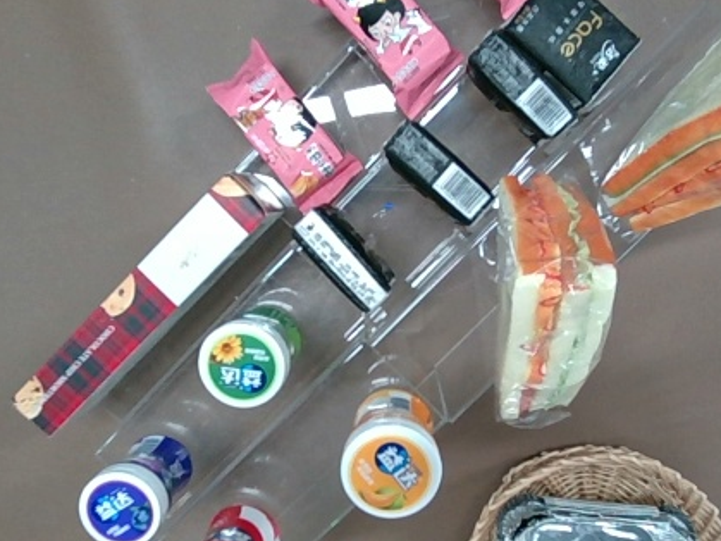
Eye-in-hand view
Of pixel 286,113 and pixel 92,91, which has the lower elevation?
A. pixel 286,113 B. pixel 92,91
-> B
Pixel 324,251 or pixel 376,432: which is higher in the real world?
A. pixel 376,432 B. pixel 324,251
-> A
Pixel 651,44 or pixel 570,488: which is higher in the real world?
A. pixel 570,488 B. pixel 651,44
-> A
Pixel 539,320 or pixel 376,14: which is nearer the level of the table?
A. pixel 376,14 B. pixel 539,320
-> A
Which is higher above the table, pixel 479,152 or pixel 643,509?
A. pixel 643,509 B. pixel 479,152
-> A
